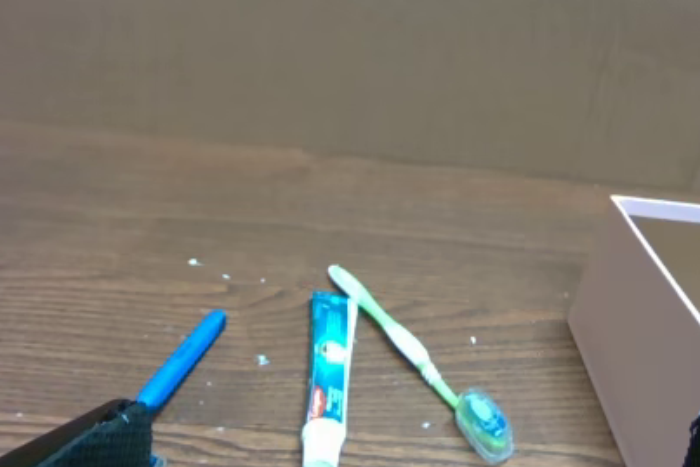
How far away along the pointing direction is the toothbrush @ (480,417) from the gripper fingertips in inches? 6.1
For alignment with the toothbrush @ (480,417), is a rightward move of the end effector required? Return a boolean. True
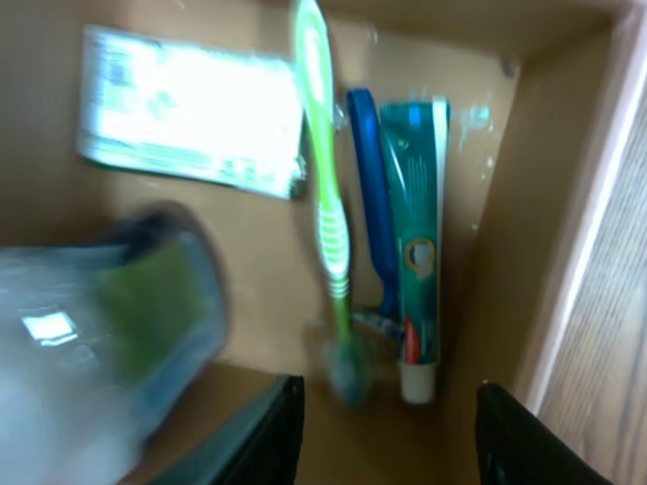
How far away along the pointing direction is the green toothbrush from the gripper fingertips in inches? 4.1
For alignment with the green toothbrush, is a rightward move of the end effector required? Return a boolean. False
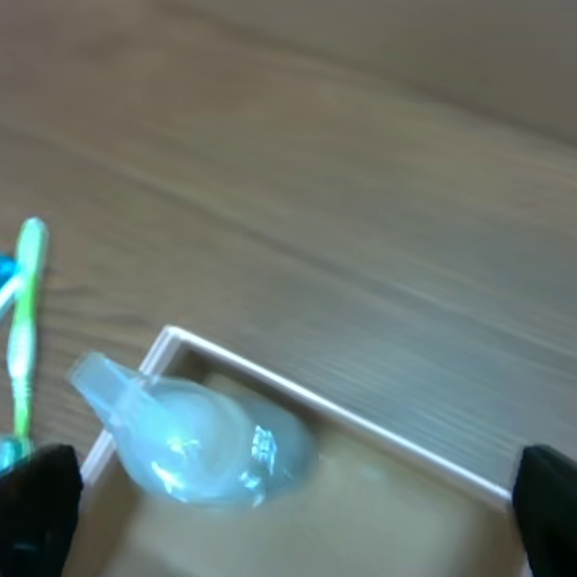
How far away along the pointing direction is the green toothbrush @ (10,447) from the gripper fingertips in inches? 6.7
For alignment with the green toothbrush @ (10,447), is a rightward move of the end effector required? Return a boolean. False
